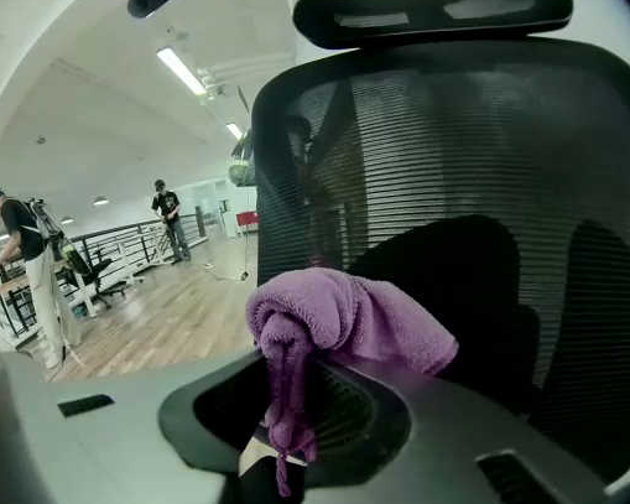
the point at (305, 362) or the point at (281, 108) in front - The point at (305, 362).
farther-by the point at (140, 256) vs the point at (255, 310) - 3021 millimeters.
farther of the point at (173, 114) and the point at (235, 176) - The point at (173, 114).
